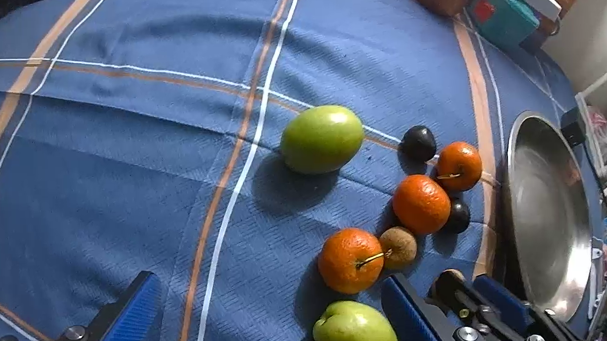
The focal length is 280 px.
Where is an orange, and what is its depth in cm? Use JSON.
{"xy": [351, 260], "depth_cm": 14.0}
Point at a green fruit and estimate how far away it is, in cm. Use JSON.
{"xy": [354, 336], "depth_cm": 12.6}
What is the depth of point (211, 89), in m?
0.186
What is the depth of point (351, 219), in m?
0.173
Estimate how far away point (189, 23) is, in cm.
19.8
